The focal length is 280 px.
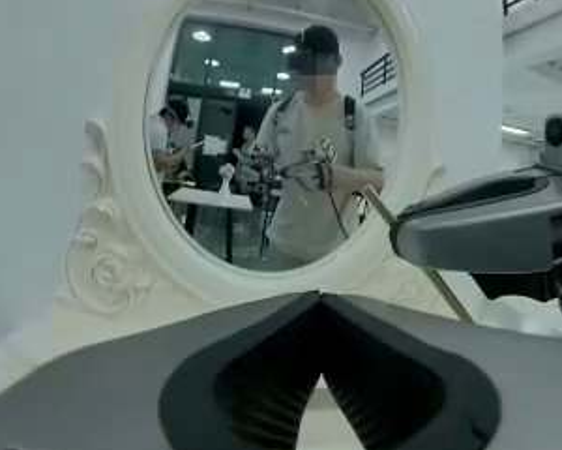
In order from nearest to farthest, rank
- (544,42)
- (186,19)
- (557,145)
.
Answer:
(557,145) → (186,19) → (544,42)

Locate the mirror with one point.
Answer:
[276,120]

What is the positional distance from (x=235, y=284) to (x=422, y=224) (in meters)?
0.376

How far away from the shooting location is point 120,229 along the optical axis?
42.9 cm

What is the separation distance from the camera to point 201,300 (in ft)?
1.530

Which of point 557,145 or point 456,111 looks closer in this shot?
point 557,145

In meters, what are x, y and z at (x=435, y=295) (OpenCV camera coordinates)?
(0.296, 0.152, 0.520)

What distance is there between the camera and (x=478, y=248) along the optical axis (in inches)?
4.37

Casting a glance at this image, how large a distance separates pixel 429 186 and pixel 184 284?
1.460ft

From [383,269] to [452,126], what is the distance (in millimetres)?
306

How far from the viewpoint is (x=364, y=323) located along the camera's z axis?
0.090 metres

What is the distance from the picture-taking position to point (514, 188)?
137 millimetres

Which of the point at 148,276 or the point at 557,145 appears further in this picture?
the point at 148,276

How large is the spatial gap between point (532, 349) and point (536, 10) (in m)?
3.196

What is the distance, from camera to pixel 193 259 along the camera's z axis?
454 mm

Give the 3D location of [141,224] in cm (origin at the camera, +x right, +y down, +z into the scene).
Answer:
(-21.2, 0.5, 42.6)

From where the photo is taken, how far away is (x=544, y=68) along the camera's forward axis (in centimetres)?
200.5

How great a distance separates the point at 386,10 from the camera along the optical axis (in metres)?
0.382
